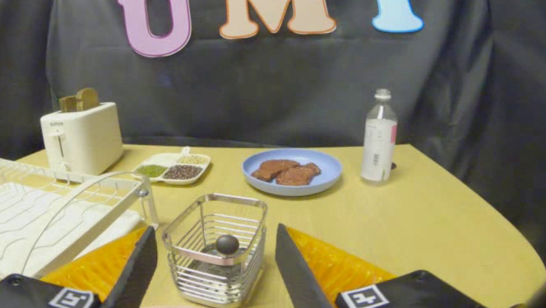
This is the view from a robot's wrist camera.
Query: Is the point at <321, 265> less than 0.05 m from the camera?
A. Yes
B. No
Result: B.
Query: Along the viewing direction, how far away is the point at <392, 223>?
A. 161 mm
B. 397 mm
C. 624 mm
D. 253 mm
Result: B.
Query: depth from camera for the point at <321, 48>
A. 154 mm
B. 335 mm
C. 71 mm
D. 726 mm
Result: D.
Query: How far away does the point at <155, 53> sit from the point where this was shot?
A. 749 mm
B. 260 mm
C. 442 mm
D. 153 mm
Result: A.
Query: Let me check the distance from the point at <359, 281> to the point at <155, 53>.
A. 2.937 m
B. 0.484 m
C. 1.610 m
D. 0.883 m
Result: D.
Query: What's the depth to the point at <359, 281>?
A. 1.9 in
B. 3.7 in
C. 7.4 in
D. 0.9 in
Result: B.
